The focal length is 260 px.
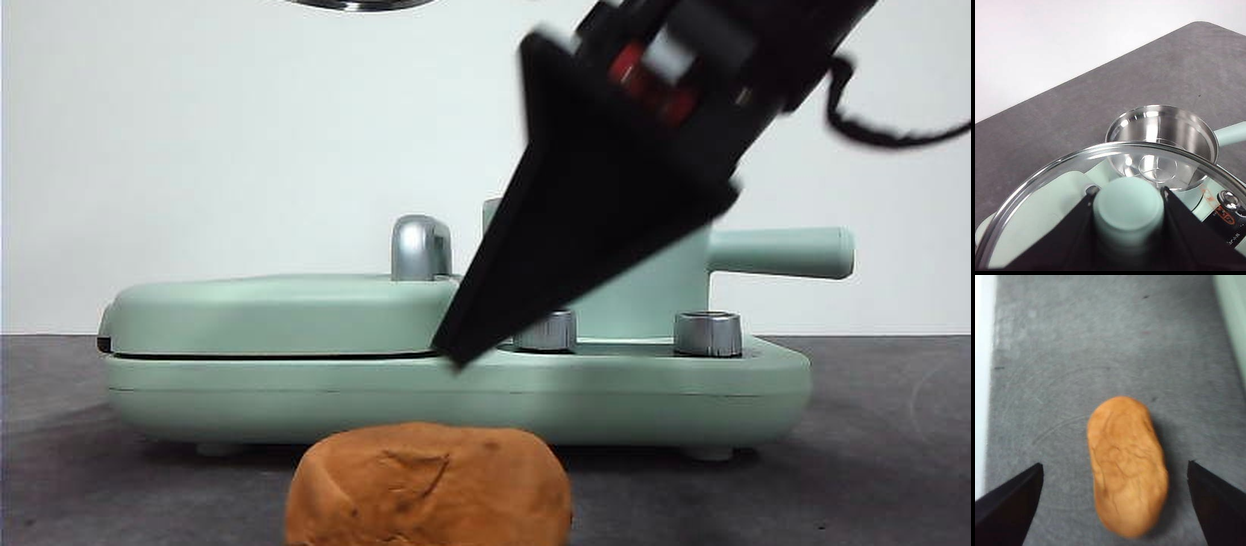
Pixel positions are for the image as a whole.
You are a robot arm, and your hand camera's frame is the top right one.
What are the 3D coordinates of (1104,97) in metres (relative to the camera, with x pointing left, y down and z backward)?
(0.013, -0.097, -0.651)

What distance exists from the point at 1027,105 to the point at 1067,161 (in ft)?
1.695

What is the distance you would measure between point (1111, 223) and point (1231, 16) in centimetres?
121.4

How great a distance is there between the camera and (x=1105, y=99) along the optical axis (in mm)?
646

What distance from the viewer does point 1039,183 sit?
6.54 inches

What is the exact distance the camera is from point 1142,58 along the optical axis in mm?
765

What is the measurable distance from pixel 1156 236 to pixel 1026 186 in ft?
0.317

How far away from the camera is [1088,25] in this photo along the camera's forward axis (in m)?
0.658

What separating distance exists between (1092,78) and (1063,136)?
0.727 feet

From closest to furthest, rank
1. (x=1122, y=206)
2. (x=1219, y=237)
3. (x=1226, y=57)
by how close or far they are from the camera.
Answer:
(x=1219, y=237) → (x=1122, y=206) → (x=1226, y=57)

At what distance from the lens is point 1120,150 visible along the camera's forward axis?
0.180 meters

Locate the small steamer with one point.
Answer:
(1161, 143)

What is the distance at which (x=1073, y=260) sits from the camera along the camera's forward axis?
75 mm

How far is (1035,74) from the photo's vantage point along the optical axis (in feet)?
2.102

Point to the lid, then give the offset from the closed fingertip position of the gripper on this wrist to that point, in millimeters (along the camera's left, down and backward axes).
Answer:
(1114, 214), offset (8, 1, 22)

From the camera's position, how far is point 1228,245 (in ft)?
0.238

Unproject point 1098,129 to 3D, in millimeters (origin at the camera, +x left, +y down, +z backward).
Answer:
(26, -13, -575)

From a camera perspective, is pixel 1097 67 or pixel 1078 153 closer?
pixel 1078 153

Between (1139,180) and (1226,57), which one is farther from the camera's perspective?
(1226,57)
